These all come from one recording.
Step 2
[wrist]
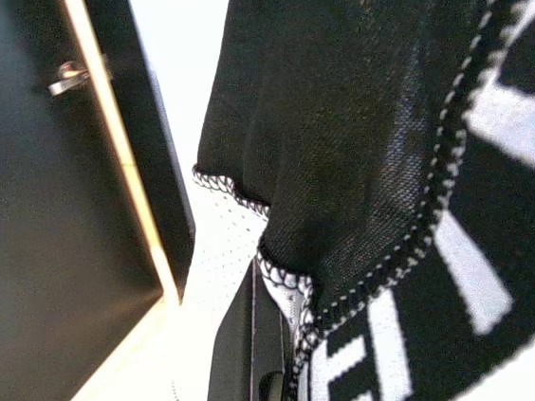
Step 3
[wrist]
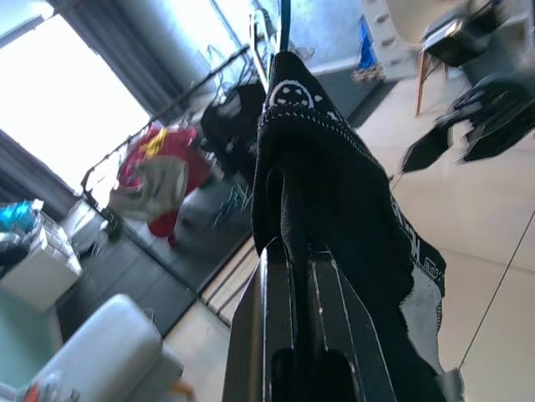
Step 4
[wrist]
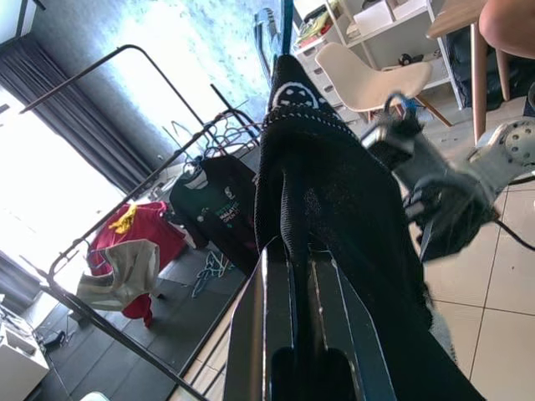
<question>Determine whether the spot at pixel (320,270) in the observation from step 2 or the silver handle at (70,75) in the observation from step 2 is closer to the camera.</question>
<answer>the spot at pixel (320,270) in the observation from step 2</answer>
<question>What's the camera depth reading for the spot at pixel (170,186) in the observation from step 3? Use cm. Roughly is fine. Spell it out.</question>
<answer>one hundred fourteen centimetres</answer>
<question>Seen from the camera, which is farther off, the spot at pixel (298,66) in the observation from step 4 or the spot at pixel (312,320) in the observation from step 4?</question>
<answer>the spot at pixel (298,66) in the observation from step 4</answer>
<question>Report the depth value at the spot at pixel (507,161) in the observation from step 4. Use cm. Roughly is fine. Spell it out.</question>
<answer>thirty-six centimetres</answer>
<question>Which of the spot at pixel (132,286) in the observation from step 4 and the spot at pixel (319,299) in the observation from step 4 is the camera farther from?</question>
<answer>the spot at pixel (132,286) in the observation from step 4</answer>
